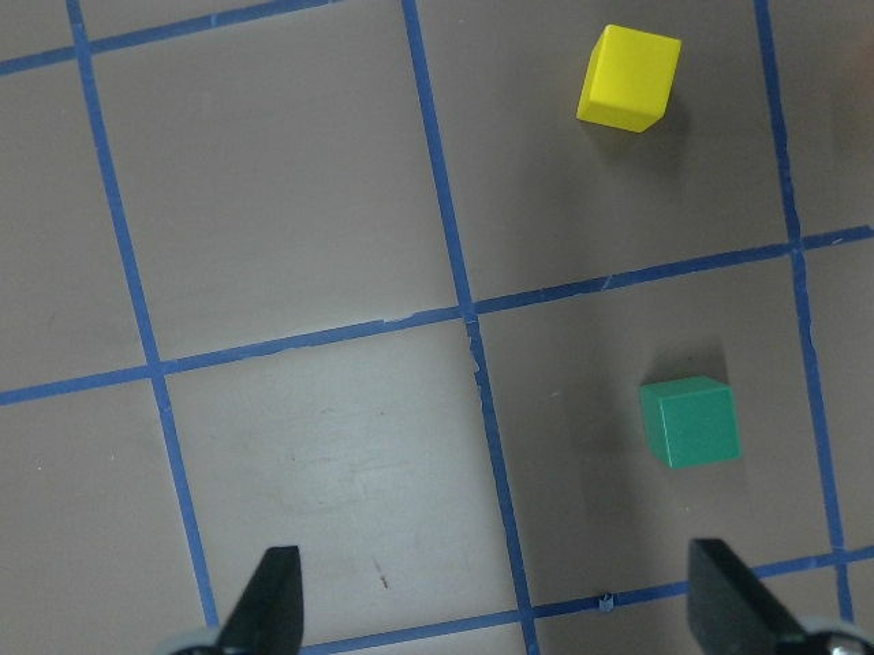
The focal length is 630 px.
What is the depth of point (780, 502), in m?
0.476
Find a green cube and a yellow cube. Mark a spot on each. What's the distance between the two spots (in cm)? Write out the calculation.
Green cube: at (690, 419), depth ≈ 42.3 cm
Yellow cube: at (632, 64), depth ≈ 40.0 cm
Offset across the image ≈ 23.2 cm
Depth offset = 42.3 - 40.0 = 2.3 cm
Distance = √(offset across the image² + depth offset²) = √(23.2² + 2.3²) = 23.3 cm
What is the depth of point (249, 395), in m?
0.477
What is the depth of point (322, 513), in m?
0.484
